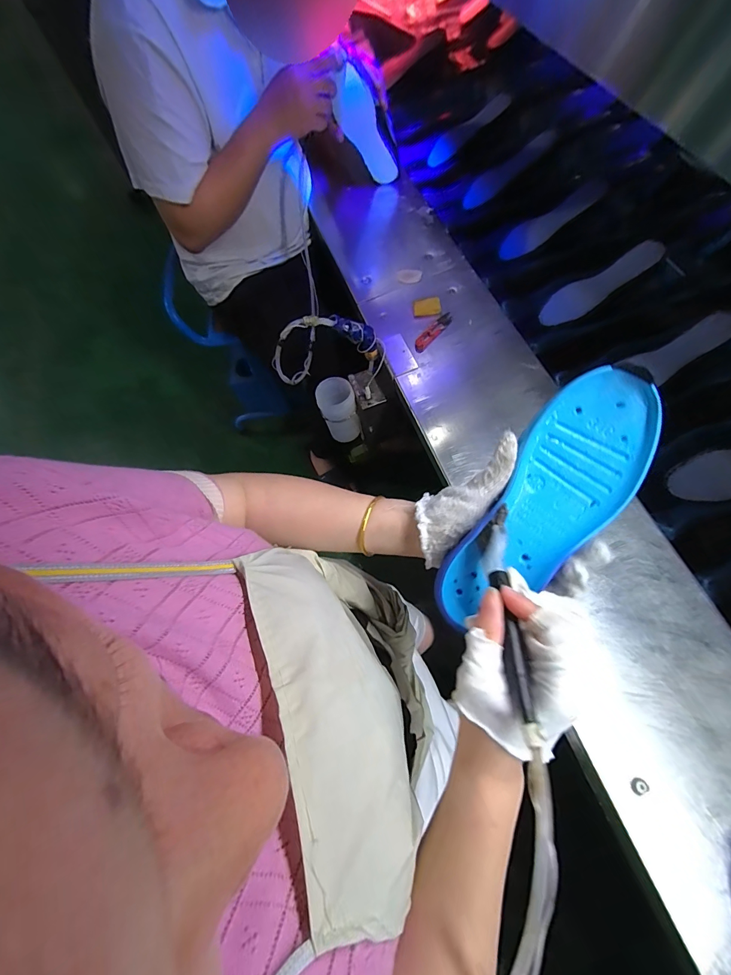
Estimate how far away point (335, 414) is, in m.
0.749
